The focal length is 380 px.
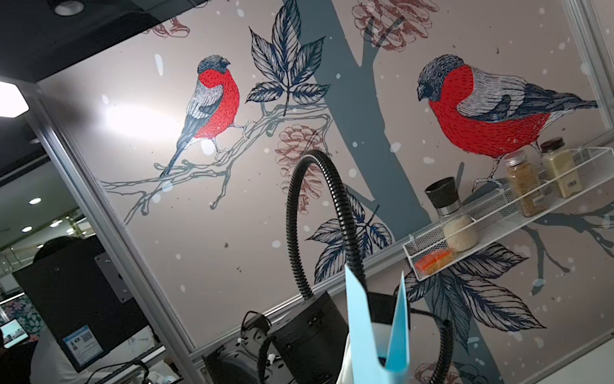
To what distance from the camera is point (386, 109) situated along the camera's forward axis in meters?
0.773

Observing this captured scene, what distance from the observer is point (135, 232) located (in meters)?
0.836

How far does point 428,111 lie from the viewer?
30.08 inches

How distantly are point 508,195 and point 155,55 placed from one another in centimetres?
73.0

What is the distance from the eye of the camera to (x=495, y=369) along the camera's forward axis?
31.32 inches

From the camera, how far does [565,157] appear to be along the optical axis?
2.103 feet

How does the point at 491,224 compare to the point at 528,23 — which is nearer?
the point at 491,224

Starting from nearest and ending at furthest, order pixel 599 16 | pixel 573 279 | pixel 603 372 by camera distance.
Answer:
pixel 603 372 < pixel 599 16 < pixel 573 279

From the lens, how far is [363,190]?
31.14 inches

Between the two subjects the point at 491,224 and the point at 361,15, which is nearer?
the point at 491,224

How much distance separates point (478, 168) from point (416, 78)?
221mm

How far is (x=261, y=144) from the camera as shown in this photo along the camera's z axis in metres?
0.803

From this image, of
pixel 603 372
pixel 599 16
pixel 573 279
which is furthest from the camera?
pixel 573 279

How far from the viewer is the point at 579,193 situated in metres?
0.640

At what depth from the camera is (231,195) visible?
0.816 meters

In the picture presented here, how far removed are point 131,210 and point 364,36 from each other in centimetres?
55.8

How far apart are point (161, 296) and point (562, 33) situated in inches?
38.07

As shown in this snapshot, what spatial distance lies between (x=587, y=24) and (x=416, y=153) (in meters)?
0.431

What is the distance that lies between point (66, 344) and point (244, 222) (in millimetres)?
434

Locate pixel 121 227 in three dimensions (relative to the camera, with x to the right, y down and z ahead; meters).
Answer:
(-0.347, 0.066, 0.836)

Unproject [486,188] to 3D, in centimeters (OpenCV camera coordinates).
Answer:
(38.7, -0.8, 76.6)

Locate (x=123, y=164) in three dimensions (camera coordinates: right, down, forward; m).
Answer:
(-0.337, -0.048, 0.825)
